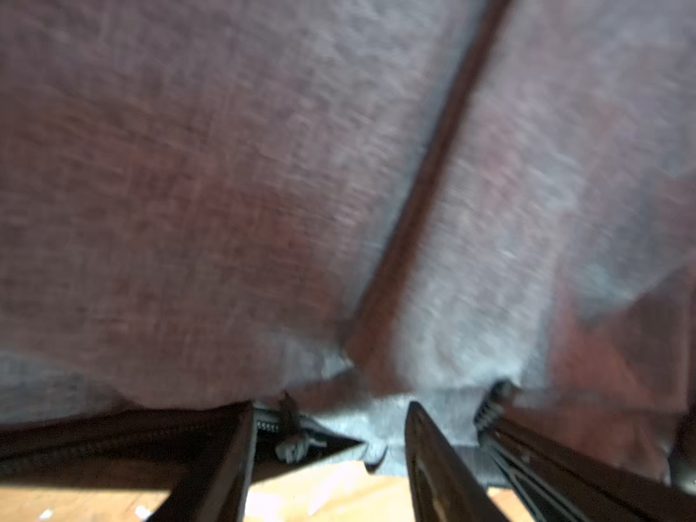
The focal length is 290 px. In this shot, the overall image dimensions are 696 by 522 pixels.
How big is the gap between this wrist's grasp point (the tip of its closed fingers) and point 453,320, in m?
0.052

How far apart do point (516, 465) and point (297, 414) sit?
93 mm

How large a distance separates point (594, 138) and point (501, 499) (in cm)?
21.7

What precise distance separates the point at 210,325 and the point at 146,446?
1.43 inches

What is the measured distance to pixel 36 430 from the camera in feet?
0.215

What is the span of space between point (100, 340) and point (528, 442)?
0.483ft

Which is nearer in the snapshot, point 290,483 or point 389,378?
point 389,378

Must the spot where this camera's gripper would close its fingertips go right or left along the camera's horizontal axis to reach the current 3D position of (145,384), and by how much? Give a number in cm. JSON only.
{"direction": "left", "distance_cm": 4.4}

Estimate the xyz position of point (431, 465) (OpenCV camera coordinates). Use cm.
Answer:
(2.0, 4.7, 7.6)

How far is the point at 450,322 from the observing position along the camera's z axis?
10.0 centimetres

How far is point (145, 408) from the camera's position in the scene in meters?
0.075

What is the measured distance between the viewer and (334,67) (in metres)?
0.063

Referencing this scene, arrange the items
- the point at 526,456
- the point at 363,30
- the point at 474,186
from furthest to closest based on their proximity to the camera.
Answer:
the point at 526,456, the point at 474,186, the point at 363,30

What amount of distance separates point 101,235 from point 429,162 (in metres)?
0.079

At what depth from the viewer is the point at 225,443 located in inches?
2.92

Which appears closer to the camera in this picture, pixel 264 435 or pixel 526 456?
pixel 264 435

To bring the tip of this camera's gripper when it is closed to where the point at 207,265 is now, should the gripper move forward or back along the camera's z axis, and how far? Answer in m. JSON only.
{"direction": "back", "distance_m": 0.026}

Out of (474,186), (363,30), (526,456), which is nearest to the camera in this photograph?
(363,30)

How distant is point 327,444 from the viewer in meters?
0.103

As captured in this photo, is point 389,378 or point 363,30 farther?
point 389,378

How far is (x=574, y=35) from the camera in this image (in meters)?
0.077

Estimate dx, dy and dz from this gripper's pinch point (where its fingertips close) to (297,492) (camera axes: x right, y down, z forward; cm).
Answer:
(-1.6, 5.3, 4.4)

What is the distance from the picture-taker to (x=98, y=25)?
0.047m

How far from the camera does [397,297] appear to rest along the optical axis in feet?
0.300

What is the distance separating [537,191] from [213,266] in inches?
3.62

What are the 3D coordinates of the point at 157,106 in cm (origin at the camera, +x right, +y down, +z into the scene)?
(-3.8, -2.9, 5.4)

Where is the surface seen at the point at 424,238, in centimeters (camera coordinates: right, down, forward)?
(2.1, -0.6, 8.5)
